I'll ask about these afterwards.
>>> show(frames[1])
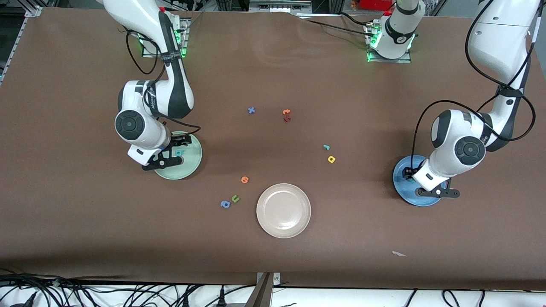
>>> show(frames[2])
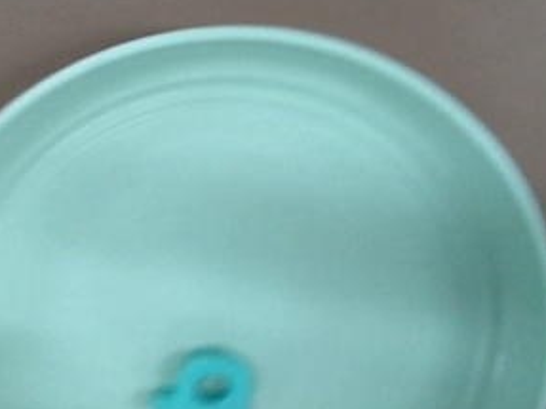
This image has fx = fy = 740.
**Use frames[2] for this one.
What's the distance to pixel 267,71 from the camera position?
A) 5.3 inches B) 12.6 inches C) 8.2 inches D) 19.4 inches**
C

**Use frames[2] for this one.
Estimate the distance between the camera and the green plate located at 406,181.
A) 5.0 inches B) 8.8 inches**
B

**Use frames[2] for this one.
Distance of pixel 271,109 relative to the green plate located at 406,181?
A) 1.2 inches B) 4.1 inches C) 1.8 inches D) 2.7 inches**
C

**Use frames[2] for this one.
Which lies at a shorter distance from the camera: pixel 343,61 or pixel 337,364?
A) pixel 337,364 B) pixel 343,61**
B

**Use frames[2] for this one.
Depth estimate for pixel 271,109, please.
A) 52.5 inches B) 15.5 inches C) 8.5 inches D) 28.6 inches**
C

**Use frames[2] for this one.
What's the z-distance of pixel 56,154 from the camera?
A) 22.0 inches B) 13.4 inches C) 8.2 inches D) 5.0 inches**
C

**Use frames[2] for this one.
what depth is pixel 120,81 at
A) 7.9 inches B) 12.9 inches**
A

